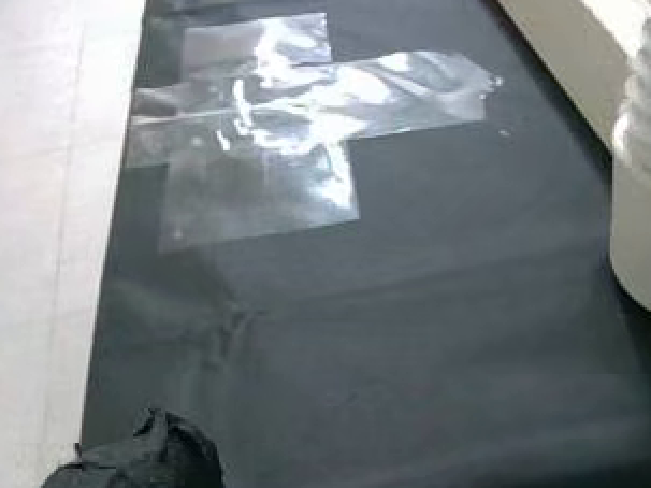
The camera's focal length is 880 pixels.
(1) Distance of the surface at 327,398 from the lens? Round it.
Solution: 7 in
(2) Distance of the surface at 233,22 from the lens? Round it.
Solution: 15 in
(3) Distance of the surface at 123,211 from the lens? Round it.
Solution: 10 in
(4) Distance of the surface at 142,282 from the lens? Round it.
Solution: 9 in
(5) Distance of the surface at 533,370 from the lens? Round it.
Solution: 7 in
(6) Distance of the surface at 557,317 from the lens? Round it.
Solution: 8 in
